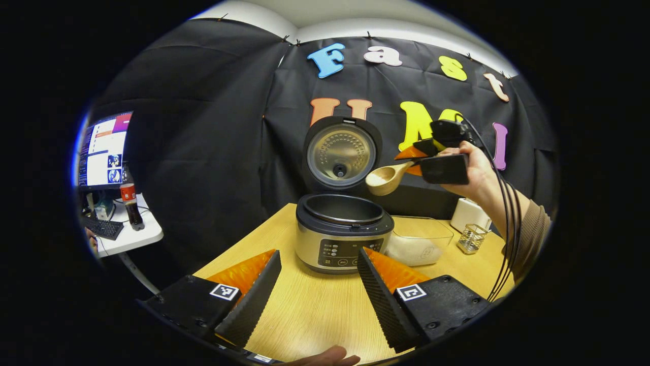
> Give your best guess for how wide the lid @ (344, 139) is.
a) 125.2 cm
b) 18.8 cm
c) 66.6 cm
d) 35.4 cm
b)
> When you look at this photo, can you tell me which of the two, the rice cooker or the lid @ (344, 139), is positioned farther away from the camera that took it?
a) the lid
b) the rice cooker
a)
